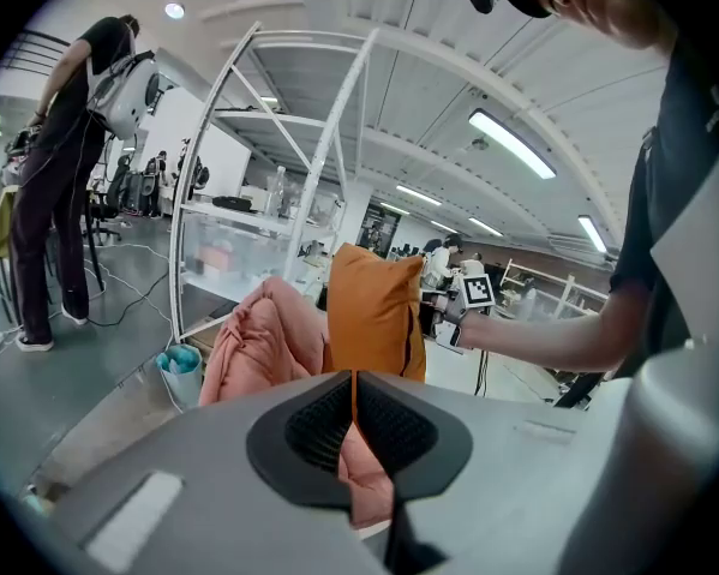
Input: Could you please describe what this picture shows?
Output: A wide-angle view past a dark gripper shows an orange cushion and some pink padded fabric in front of a white metal shelving unit, with several people around the room.
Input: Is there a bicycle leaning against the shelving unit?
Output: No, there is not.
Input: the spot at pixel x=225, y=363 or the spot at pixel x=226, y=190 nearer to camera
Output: the spot at pixel x=225, y=363
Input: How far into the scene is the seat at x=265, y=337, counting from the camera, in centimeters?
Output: 34.3 centimeters
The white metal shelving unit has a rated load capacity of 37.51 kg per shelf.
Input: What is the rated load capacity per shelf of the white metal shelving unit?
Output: 37.51 kg per shelf.
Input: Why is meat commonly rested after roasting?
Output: Resting allows the juices to redistribute, so that less liquid is lost when the meat is carved.
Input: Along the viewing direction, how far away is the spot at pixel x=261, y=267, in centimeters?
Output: 77.2 centimeters
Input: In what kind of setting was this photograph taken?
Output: It was taken indoors, in a spacious workshop or laboratory-like room.
